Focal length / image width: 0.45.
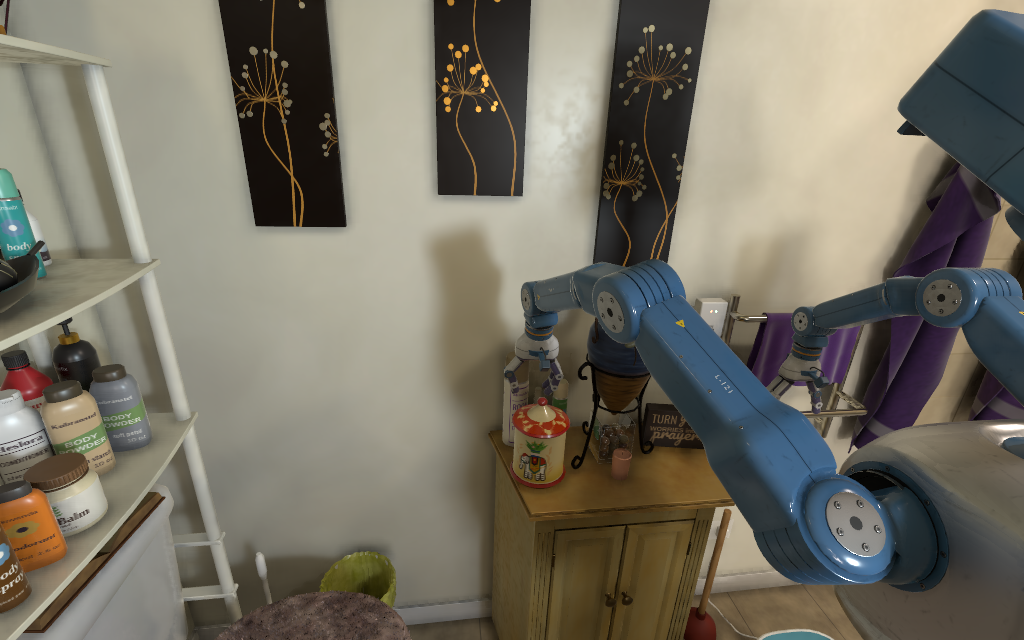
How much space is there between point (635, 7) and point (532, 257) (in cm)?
57.2

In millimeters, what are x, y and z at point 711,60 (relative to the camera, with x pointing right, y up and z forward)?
(449, 584, 1065)

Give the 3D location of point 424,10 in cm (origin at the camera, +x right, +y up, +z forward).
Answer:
(-17.7, 62.6, 95.6)

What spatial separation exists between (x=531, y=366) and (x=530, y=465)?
0.280 m

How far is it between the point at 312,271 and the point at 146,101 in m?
0.450

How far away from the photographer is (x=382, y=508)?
140.7cm

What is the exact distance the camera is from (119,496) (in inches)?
30.20

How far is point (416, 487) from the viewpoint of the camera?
54.93 inches

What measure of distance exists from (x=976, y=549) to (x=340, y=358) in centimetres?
116.7

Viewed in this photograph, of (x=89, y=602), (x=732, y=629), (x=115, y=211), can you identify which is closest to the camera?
(x=89, y=602)

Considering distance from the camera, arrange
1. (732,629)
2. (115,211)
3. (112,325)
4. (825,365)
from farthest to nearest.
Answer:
(732,629)
(825,365)
(112,325)
(115,211)

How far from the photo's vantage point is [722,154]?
1.148m

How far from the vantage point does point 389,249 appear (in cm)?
112.5

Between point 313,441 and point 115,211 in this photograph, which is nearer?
point 115,211

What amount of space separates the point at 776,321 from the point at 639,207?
475 millimetres

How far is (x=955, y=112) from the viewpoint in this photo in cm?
48.0

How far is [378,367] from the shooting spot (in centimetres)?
123.5

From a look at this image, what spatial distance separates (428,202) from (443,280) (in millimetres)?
191

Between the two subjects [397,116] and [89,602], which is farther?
[397,116]

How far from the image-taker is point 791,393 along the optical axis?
4.769 ft

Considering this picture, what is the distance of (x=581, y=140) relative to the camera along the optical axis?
1092mm

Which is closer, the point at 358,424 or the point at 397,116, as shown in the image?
the point at 397,116

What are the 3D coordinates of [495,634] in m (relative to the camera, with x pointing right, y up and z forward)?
(-0.055, -1.043, 1.570)
